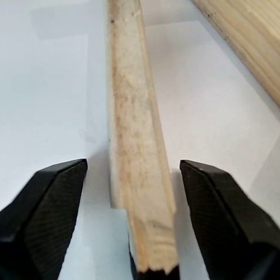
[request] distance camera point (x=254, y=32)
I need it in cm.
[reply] approximately 13.3 cm
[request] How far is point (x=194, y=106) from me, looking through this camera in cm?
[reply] approximately 12.9 cm
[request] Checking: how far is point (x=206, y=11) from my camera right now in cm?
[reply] approximately 16.9 cm
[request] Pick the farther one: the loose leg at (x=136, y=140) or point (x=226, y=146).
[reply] point (x=226, y=146)
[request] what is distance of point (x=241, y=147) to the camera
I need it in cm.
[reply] approximately 11.8 cm
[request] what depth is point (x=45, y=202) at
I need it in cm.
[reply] approximately 5.7 cm
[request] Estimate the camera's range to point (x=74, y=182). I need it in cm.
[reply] approximately 7.9 cm
